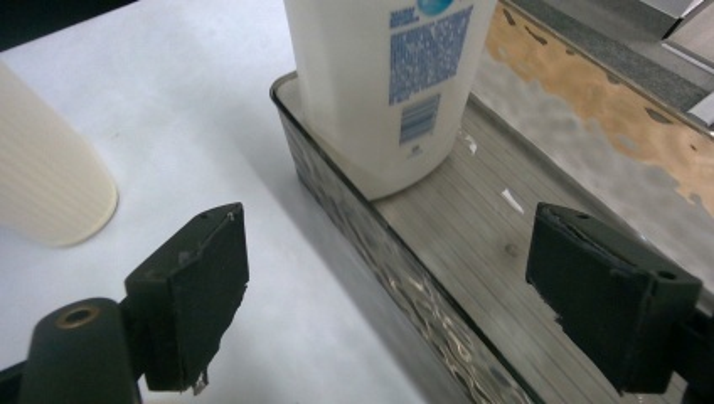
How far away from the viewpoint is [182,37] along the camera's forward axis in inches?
12.77

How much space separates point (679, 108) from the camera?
111.4cm

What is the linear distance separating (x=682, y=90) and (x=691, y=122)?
134.9 cm

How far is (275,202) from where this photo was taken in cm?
24.1

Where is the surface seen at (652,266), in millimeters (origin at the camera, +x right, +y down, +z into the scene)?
(54, 12, 66)

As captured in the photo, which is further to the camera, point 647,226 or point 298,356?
point 647,226

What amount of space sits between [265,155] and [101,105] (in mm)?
145

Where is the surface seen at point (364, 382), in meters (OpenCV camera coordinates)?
(0.004, 0.094, 0.188)

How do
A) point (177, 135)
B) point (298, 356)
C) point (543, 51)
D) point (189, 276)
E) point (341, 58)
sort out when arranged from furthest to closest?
point (177, 135) → point (543, 51) → point (298, 356) → point (341, 58) → point (189, 276)

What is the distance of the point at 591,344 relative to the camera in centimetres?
7.6

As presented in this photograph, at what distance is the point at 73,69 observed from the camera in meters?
0.306

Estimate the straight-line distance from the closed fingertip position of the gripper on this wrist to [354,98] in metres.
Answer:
0.068

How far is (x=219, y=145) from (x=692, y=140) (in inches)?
10.85

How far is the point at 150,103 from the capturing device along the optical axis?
0.286 meters

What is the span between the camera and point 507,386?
0.126m

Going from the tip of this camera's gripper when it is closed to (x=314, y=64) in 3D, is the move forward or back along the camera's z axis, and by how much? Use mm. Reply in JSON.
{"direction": "forward", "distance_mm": 34}

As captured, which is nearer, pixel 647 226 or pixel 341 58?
pixel 341 58

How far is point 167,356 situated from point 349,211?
0.392ft

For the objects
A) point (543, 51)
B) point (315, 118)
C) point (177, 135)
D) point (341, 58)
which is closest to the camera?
point (341, 58)

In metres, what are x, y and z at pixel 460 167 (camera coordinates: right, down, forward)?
(0.071, -0.023, 0.250)

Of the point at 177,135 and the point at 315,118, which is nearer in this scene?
the point at 315,118

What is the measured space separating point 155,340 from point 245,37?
31.5 cm

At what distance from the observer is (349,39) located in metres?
0.133

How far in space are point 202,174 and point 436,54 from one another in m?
0.177

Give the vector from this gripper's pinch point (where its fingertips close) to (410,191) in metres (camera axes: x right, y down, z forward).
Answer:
(0.027, -0.013, 0.129)

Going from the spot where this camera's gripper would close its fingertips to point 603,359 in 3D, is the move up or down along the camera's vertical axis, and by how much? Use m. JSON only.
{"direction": "down", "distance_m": 0.025}

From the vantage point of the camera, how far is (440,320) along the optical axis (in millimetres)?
151
